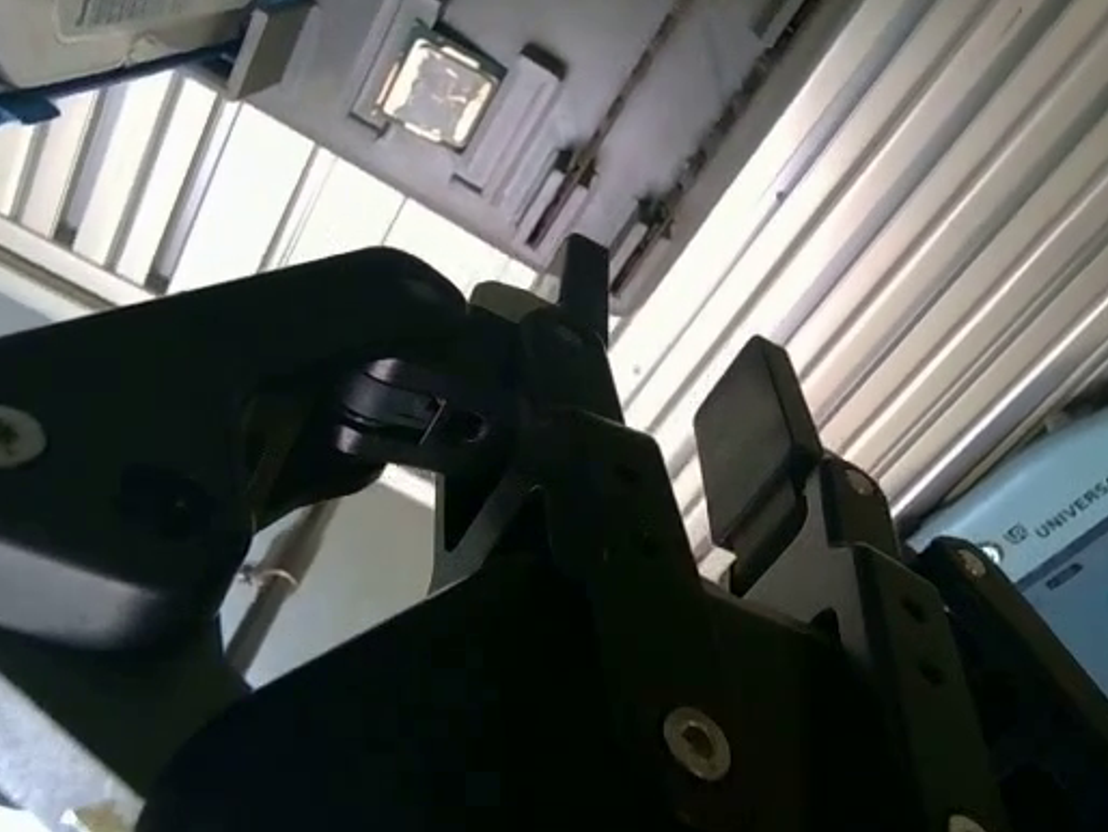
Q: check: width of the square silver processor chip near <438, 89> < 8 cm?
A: Yep.
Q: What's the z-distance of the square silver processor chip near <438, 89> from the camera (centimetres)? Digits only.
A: 30.4
